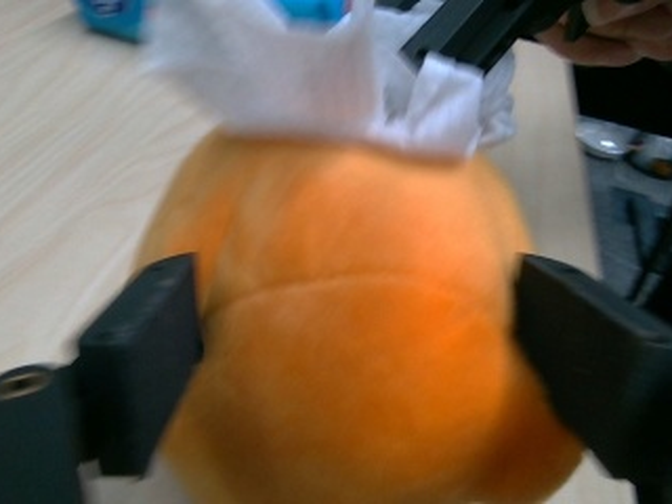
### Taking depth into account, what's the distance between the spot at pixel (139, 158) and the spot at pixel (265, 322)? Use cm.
Roughly 19.6 centimeters.

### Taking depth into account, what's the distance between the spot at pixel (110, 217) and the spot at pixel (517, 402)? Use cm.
Roughly 20.2 centimeters.

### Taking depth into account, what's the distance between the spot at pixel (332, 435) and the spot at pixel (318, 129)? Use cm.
Roughly 6.6 centimeters.

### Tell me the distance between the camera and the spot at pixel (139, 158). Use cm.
Depth: 24.8 centimeters.

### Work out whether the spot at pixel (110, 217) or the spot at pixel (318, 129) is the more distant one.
The spot at pixel (110, 217) sits farther back.

